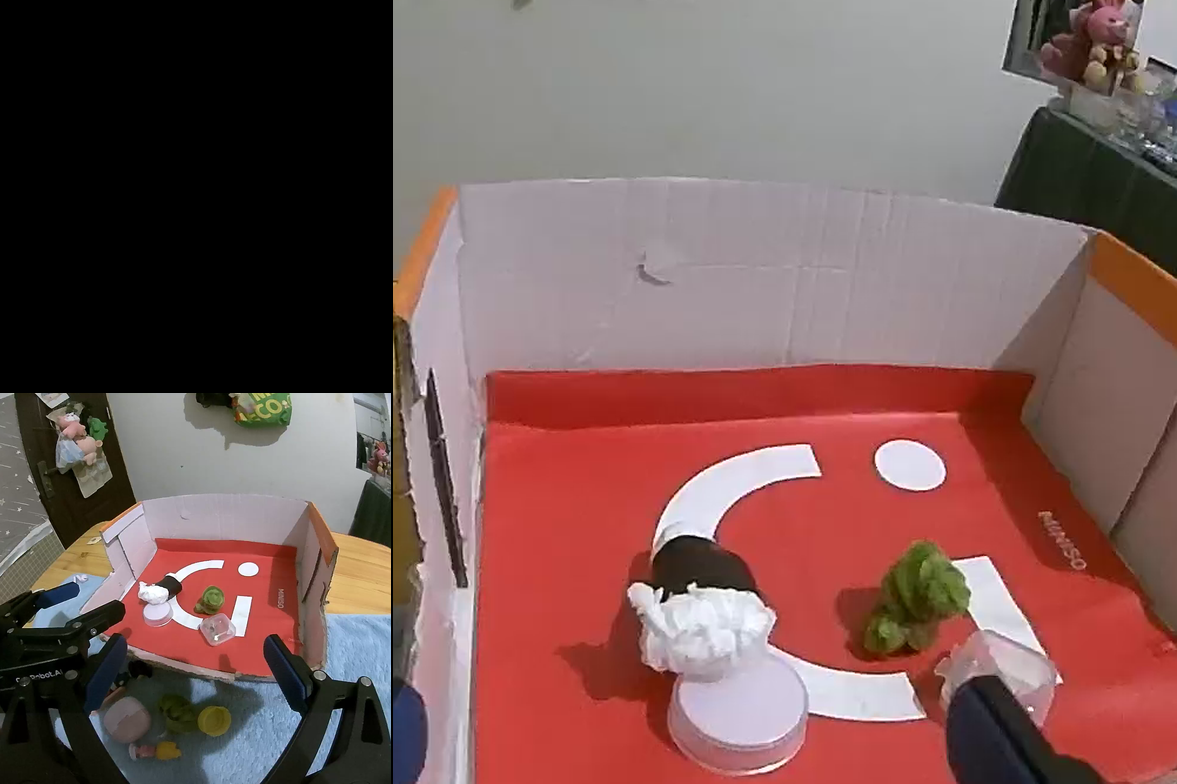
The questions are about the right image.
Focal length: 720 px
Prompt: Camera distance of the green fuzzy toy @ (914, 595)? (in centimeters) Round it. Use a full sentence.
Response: The estimated depth of the green fuzzy toy @ (914, 595) from the camera is 22 cm.

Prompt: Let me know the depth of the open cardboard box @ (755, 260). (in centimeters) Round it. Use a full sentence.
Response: The range from the camera to the open cardboard box @ (755, 260) is 28 cm.

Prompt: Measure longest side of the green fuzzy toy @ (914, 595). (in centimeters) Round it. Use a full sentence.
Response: The span of the green fuzzy toy @ (914, 595) along its longest direction is 4 cm.

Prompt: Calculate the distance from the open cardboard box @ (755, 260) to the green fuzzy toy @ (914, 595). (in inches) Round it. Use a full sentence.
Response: Taking depth into account, the open cardboard box @ (755, 260) and the green fuzzy toy @ (914, 595) are 6 in apart.

